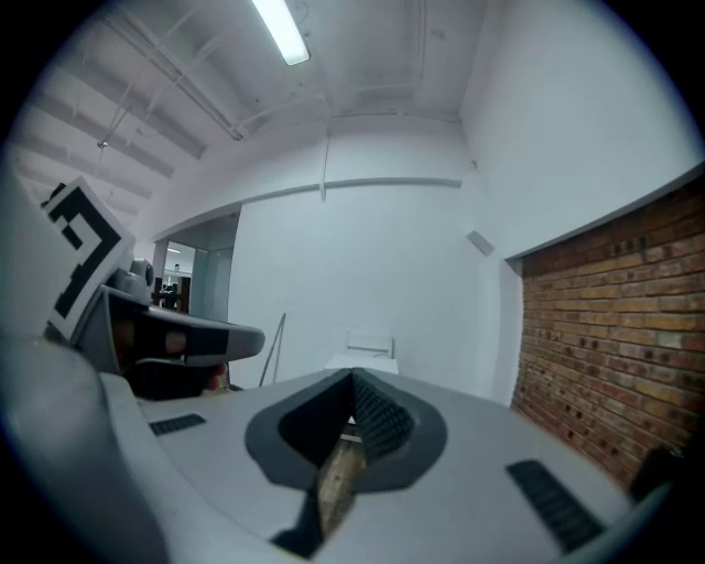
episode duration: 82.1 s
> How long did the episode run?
The episode ran for 82.1 s.
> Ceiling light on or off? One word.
On
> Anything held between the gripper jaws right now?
nothing visible
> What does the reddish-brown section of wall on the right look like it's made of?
It looks like it's made of brick.
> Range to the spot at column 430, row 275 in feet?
3.9 feet
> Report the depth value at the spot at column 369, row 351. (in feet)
3.8 feet
